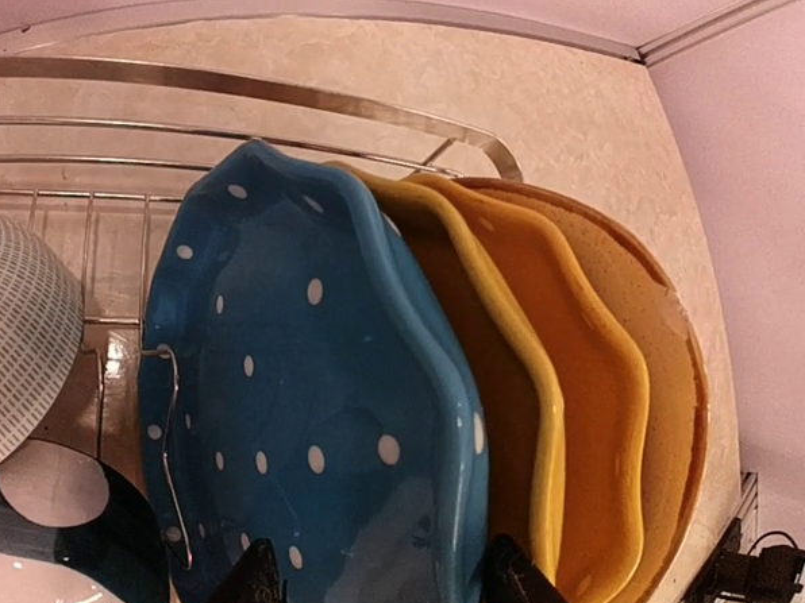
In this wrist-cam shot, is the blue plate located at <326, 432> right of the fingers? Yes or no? no
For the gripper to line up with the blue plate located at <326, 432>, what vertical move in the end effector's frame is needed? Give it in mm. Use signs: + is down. -11
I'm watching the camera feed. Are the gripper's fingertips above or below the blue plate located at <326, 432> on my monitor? below
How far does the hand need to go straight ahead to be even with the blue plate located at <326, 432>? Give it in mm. 30
